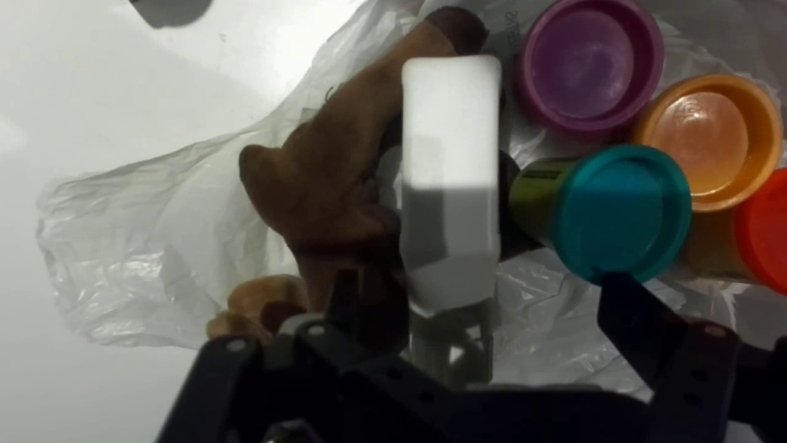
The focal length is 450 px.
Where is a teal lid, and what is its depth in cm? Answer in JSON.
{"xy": [621, 214], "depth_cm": 15.1}
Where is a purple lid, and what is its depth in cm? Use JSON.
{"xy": [591, 57], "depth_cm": 16.8}
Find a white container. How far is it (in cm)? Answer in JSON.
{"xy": [449, 240], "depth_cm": 14.7}
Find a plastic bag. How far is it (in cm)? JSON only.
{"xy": [154, 234], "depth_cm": 24.0}
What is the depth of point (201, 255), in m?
0.238
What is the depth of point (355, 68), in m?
0.185
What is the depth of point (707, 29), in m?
0.188
